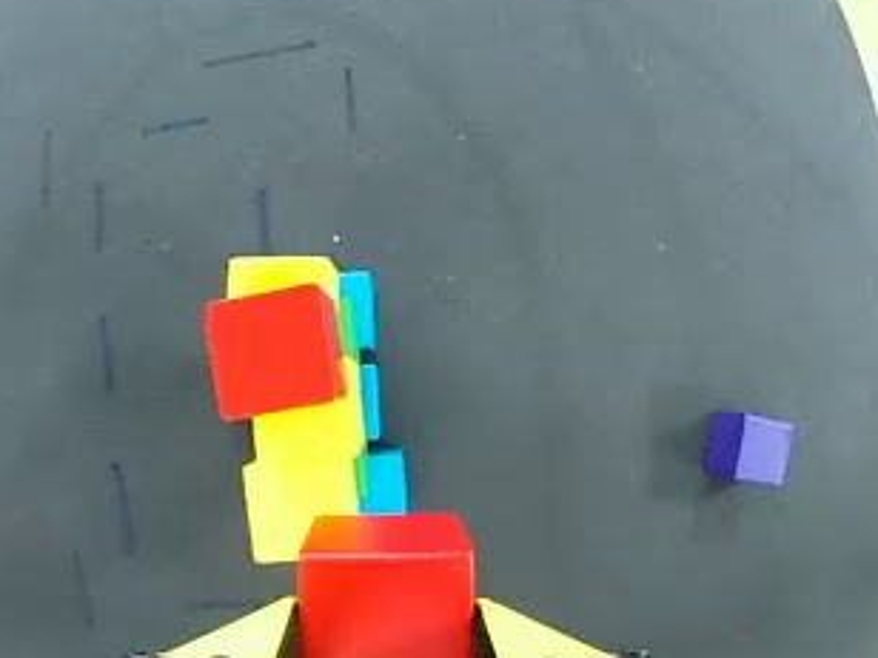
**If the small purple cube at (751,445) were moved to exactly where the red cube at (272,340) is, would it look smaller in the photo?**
no

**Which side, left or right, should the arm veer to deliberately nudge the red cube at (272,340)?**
left

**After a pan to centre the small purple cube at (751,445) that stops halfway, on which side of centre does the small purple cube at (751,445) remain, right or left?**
right

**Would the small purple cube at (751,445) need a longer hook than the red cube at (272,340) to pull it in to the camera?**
yes

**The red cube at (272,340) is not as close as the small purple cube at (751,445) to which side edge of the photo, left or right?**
right

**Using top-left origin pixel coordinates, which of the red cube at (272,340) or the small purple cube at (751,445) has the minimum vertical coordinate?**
the red cube

